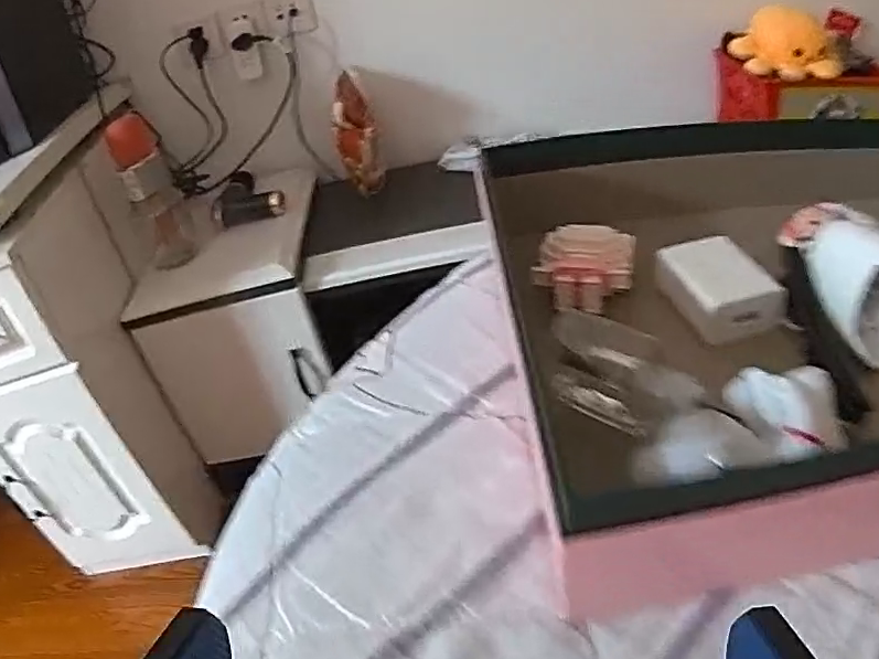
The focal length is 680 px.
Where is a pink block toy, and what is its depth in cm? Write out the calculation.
Location: (583, 267)
Edge pixels: (536, 265), (633, 272)
Span in the image = √((633 − 536)² + (272 − 265)²) = 97 px
True span ≈ 4.4 cm
Depth = focal length × true span / span in the image = 680 × 4.4 / 97 = 30.8 cm
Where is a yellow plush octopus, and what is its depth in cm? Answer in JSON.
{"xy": [791, 43], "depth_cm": 92.6}
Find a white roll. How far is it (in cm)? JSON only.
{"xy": [869, 284], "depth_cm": 25.1}
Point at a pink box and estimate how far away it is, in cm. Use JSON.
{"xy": [853, 520], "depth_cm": 18.4}
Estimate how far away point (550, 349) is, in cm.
28.2
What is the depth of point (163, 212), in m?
0.952
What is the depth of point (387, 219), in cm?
107.3
